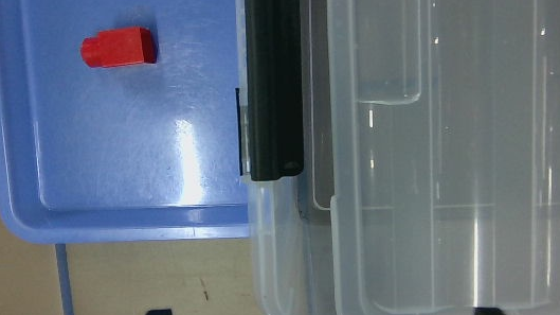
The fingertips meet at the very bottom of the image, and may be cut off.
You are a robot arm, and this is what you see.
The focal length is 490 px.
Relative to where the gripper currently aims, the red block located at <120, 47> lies 15.8 centimeters to the left and 10.7 centimeters up.
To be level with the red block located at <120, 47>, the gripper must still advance 27.6 centimeters.
